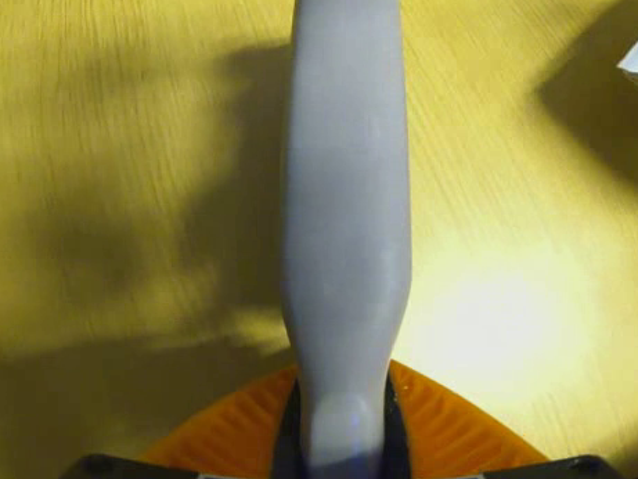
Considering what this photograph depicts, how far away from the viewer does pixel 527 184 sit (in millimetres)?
178

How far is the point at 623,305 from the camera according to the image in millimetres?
178

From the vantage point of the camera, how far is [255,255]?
17.0 centimetres

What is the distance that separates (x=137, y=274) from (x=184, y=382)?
53mm

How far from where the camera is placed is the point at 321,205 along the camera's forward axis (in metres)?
0.094

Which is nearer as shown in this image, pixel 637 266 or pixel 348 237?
pixel 348 237

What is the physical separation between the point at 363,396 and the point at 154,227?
115 millimetres

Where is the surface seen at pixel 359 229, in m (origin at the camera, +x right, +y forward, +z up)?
(0.008, 0.092, 0.002)

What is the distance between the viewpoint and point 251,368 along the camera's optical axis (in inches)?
6.64

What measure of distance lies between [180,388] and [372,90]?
147 millimetres

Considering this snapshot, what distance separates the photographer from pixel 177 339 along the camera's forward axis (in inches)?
6.62

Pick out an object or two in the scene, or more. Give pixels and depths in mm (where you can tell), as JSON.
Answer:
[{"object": "yellow tabletop", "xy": [43, 118]}, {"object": "small grey broom", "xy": [346, 172], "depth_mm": 93}]

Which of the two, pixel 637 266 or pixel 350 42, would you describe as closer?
pixel 350 42

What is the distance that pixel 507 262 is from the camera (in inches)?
6.92

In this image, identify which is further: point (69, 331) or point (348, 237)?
point (69, 331)

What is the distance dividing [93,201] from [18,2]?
0.143 metres

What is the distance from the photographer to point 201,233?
0.557ft

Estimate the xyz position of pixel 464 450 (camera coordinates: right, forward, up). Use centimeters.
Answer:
(3.2, 8.9, -5.7)
